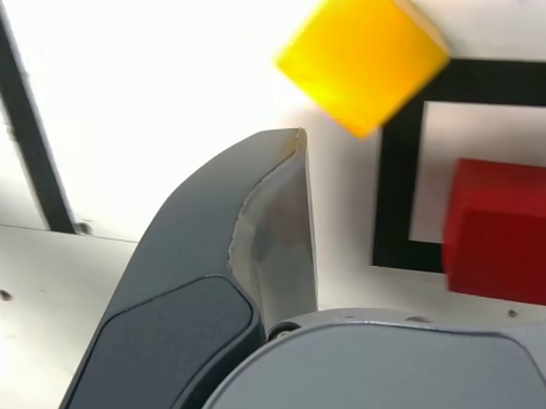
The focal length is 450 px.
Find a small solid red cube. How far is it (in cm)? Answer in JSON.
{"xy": [514, 225], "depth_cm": 15.6}
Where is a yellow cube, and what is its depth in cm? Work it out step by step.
Position in the image: (369, 50)
Endpoints: (318, 9), (411, 96)
Span in the image = √((411 − 318)² + (96 − 9)²) = 127 px
Real span ≈ 3.9 cm
Depth = focal length × real span ÷ span in the image = 450 × 3.9 ÷ 127 = 13.8 cm
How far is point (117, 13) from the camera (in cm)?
19.0
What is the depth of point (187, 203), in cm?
9.3
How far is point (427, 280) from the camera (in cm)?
22.6
